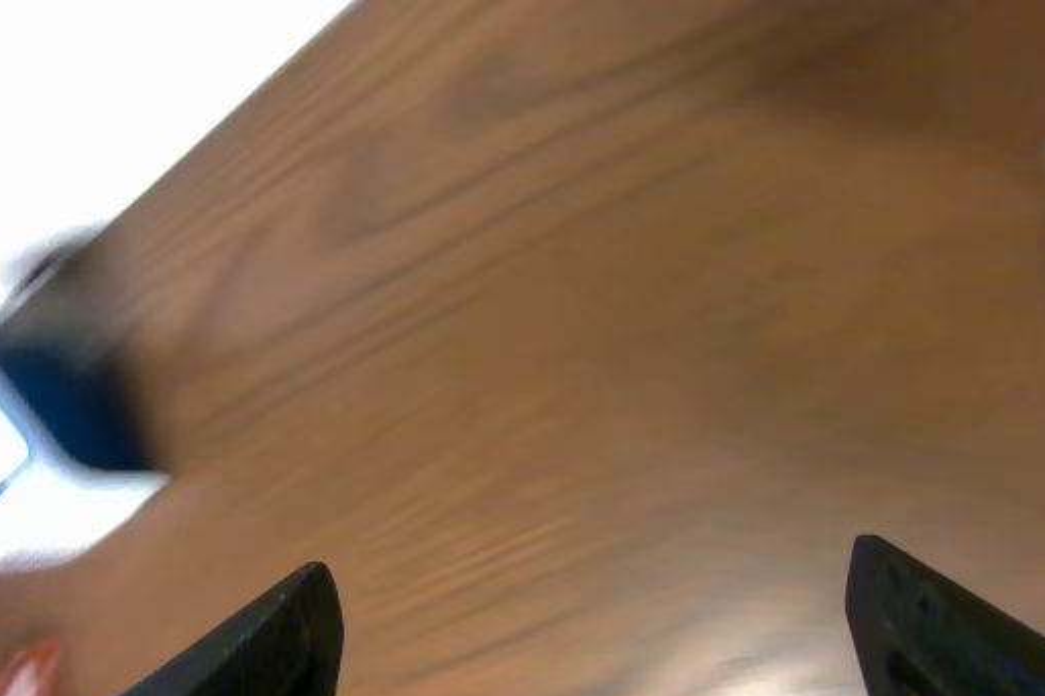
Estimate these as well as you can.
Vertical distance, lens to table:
248 mm
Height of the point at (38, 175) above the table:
45 mm
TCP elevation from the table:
161 mm
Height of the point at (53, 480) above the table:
43 mm
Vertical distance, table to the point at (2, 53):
89 mm
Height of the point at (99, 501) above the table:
23 mm
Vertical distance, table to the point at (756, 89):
0 mm
